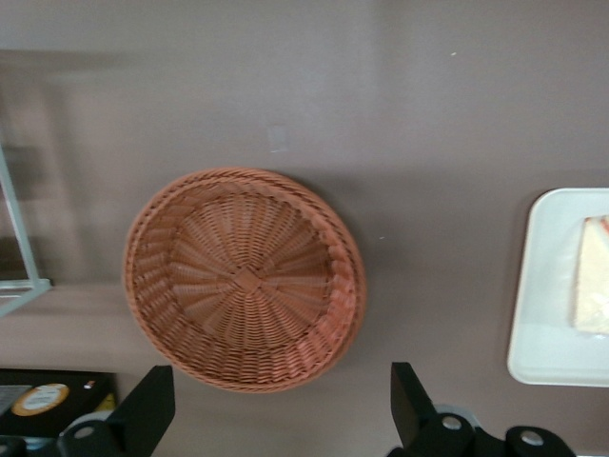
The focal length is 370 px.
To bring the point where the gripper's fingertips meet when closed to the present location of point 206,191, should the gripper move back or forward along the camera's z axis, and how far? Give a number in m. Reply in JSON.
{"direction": "forward", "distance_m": 0.274}

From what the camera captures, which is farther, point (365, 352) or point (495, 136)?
point (365, 352)

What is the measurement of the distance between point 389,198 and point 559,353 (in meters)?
0.31

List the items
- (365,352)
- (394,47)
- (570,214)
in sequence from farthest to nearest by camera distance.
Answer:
(365,352), (570,214), (394,47)

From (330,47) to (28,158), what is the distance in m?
0.41

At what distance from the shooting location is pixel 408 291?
19.15 inches

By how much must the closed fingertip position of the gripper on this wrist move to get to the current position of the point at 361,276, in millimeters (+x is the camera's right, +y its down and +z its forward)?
(75, -3, 267)

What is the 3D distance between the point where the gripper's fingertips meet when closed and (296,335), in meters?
0.35

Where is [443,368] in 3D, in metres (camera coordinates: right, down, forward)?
(0.191, 0.189, 0.515)

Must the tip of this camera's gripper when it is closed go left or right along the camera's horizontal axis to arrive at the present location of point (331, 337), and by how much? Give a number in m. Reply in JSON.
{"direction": "right", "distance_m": 0.043}

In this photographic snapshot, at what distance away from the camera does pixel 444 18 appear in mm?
395

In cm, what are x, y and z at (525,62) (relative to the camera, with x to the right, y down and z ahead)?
(23.8, -18.7, 39.9)

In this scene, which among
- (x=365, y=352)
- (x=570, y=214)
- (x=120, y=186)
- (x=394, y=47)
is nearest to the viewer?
(x=394, y=47)

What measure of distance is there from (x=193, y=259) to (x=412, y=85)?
0.34 metres

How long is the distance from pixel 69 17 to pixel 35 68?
0.08 m

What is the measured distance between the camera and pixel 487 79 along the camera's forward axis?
0.41 m

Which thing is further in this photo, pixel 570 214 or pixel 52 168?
pixel 52 168

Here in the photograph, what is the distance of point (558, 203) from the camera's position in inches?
17.02

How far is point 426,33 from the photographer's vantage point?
0.40 metres

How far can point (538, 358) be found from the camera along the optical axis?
0.49 metres

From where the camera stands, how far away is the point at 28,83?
453 mm

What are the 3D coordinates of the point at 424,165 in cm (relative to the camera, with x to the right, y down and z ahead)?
(14.0, -8.2, 43.9)

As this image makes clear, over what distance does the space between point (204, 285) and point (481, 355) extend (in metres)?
0.39

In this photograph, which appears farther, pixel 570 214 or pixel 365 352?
pixel 365 352

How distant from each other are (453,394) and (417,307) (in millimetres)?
149

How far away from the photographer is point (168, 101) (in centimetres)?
44.5

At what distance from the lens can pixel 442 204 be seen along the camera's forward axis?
1.476 ft
